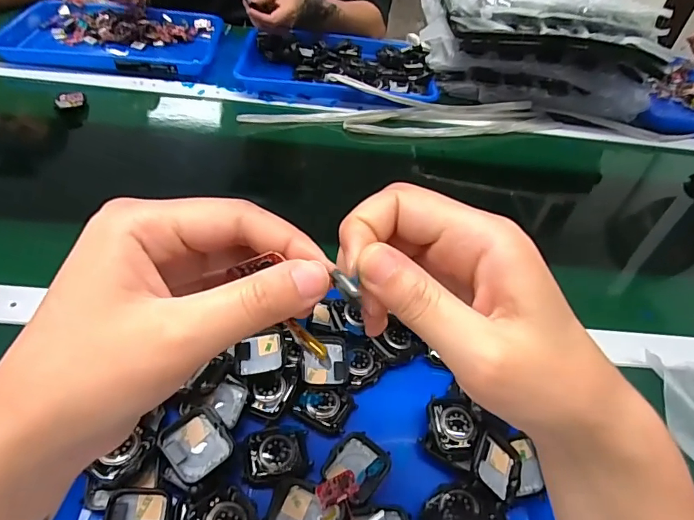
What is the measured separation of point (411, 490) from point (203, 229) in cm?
25.0

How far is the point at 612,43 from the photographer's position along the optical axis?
0.704 metres

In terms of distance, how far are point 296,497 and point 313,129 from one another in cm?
53.6

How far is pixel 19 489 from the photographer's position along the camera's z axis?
145 mm

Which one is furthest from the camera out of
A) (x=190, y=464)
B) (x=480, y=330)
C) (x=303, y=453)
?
(x=303, y=453)

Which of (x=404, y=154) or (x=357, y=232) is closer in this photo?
(x=357, y=232)

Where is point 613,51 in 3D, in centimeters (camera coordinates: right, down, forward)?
(40.5, -31.8, 70.7)

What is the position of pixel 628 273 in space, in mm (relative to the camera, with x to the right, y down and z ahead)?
(558, 28, 920)

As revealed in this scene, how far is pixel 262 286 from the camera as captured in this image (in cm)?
15.0

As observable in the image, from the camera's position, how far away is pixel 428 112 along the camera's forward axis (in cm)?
73.4

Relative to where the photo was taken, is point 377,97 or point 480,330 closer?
point 480,330

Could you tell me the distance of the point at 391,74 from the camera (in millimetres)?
764

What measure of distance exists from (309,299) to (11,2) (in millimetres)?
1137

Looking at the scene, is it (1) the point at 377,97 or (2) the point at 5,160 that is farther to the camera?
(2) the point at 5,160

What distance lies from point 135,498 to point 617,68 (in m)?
0.828

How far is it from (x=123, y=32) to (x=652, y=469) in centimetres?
95.1

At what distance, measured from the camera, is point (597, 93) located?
0.757 m

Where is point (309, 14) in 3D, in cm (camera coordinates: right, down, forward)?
(-6.7, -44.4, 84.0)

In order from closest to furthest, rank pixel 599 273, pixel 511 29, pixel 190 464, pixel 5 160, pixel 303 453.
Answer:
1. pixel 190 464
2. pixel 303 453
3. pixel 511 29
4. pixel 599 273
5. pixel 5 160

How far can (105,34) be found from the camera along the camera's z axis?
0.816m

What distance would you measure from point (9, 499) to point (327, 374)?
9.15 inches

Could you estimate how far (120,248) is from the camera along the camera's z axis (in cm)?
14.4

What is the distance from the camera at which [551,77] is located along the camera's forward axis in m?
0.749
